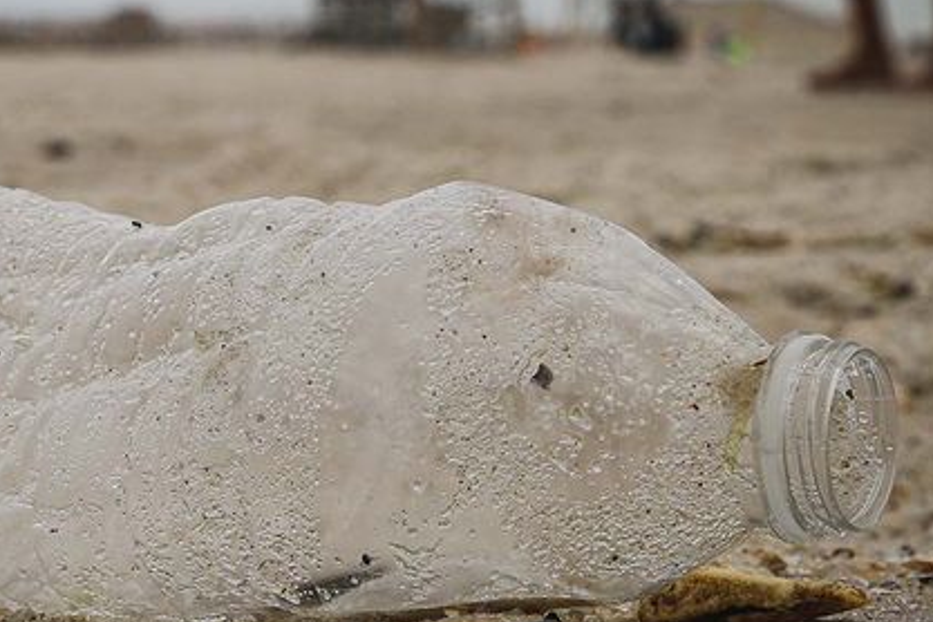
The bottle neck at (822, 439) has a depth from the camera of 0.33 m.
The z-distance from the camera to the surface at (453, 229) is 0.36 m.
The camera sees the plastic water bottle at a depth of 0.36 m.
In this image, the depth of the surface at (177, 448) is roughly 0.36 m.
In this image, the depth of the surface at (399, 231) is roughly 0.36 m.
